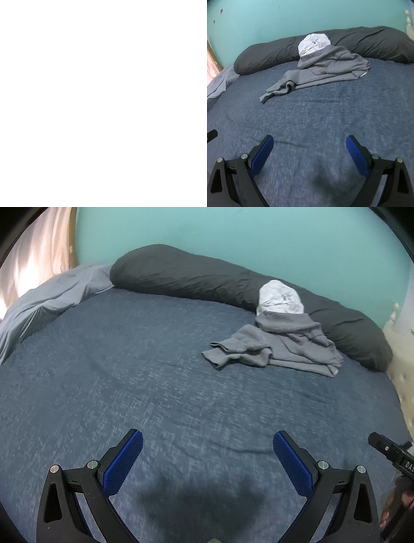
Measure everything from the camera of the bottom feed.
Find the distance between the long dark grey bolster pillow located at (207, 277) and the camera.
about 57.1 centimeters
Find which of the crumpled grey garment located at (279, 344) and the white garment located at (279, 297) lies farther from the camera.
the white garment
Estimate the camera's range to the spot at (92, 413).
about 23.3 centimeters
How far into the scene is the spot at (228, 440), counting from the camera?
about 25.2 centimeters
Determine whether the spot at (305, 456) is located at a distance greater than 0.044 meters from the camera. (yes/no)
yes
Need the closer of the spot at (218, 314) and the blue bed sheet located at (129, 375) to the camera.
the blue bed sheet located at (129, 375)
